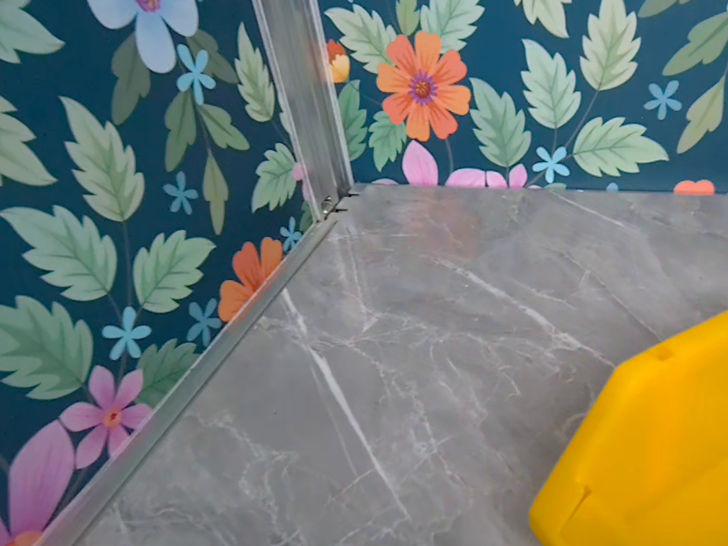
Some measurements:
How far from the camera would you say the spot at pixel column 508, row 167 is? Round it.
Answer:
0.48 meters
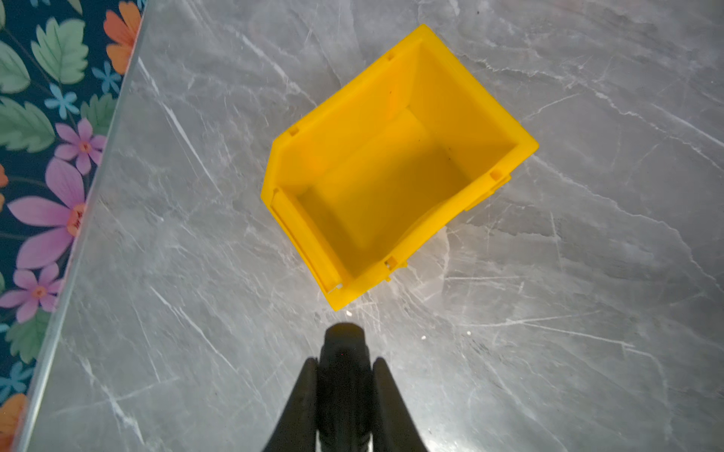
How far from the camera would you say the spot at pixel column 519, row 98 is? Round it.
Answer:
0.25 meters
